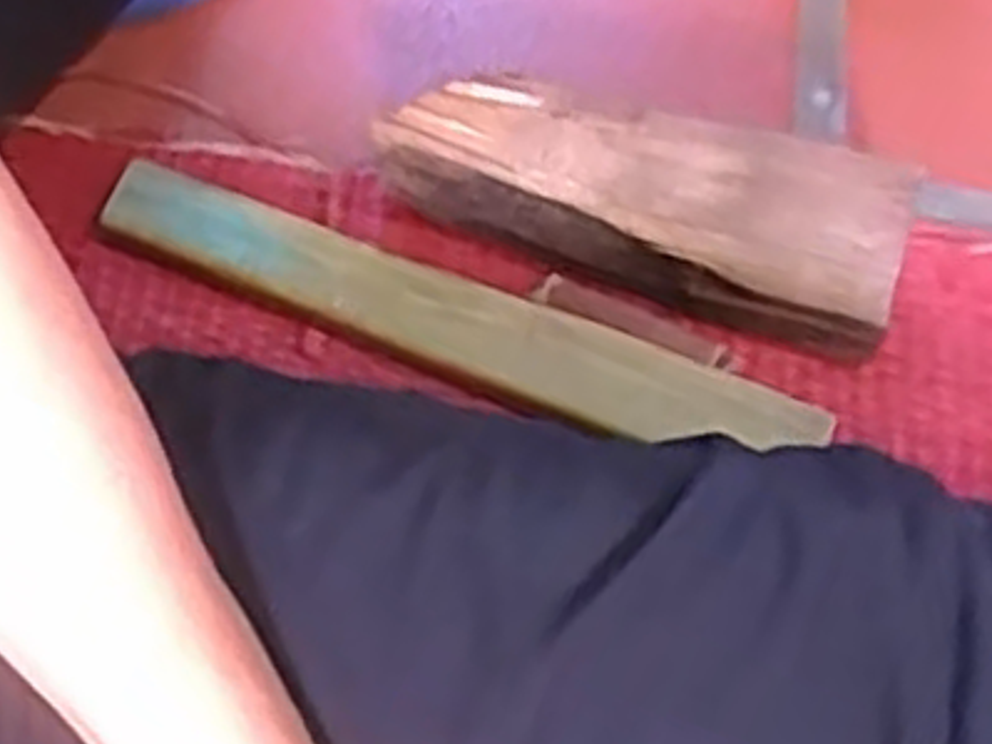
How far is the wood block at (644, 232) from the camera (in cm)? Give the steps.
Edges: (376, 124), (904, 263)
Real size ≈ 20.9 cm
Size in the image = √((904 - 376)² + (263 - 124)²) = 546 px
Focal length ≈ 1540 px
Distance from the camera = focal length × real size / size in the image = 1540 × 20.9 / 546 = 58.9 cm
